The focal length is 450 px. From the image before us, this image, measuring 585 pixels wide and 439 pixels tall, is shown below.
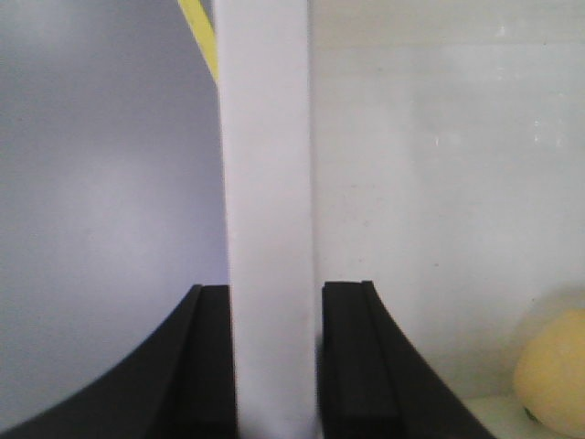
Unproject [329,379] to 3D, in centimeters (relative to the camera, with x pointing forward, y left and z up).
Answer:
(8.4, -0.9, -3.3)

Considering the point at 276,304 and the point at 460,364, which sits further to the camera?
the point at 460,364

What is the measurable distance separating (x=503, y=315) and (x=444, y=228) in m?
0.070

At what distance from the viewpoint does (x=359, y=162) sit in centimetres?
30.4

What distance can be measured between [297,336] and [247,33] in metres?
0.054

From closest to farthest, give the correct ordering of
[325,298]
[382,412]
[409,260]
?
[382,412], [325,298], [409,260]

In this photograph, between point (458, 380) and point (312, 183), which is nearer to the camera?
point (312, 183)

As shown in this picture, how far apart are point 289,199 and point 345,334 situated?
0.097ft

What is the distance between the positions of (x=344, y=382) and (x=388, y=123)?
0.814 ft

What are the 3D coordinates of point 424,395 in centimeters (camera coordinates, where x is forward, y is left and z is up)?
(7.3, -2.3, -3.2)

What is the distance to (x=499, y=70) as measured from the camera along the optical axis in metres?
0.311

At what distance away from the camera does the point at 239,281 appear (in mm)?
81

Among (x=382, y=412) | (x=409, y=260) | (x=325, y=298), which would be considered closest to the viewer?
(x=382, y=412)

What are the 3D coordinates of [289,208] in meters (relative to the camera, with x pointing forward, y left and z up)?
(0.082, -0.001, -0.002)

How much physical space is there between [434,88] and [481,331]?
167 mm

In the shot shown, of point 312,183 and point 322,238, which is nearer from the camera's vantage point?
point 312,183

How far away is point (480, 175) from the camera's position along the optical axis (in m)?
0.311

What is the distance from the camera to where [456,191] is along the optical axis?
310 mm

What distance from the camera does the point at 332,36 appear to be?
27.6 centimetres

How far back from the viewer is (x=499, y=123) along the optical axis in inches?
12.23

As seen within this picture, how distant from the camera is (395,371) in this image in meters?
0.079

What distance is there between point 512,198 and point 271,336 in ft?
0.932

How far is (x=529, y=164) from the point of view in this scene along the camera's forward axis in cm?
31.5
